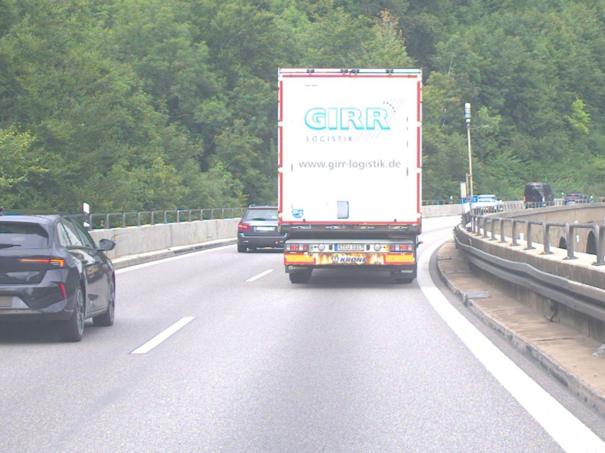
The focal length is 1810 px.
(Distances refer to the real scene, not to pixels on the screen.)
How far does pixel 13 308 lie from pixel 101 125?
37.5m

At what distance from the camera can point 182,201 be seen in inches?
2547

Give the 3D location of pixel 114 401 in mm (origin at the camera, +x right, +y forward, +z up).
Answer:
(-1429, 13761, -1321)

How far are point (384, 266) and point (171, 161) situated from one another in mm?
31845

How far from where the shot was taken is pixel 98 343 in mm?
19295

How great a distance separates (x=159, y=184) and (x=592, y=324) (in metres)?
44.4

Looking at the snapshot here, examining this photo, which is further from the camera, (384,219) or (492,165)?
(492,165)

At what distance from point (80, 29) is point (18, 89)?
29.7 feet

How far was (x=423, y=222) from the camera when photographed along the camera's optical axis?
31.2 metres

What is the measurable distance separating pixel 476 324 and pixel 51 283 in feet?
20.5

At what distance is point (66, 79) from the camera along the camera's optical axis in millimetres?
57505

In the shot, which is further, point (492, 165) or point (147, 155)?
point (147, 155)

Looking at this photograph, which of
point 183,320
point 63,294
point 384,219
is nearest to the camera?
point 63,294

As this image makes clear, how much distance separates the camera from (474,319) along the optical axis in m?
23.3

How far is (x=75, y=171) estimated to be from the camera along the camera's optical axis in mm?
52960

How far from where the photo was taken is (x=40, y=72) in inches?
2085

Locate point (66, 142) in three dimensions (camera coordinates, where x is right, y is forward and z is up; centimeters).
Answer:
(-699, 5361, 248)

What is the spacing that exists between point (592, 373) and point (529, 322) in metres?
6.04

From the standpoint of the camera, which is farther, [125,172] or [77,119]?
[125,172]

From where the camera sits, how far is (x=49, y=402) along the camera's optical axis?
1364 centimetres

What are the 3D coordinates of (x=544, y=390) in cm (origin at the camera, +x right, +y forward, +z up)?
(194, 1444, -131)

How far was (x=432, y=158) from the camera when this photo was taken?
101 feet

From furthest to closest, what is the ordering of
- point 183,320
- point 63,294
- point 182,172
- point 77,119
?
point 182,172 → point 77,119 → point 183,320 → point 63,294
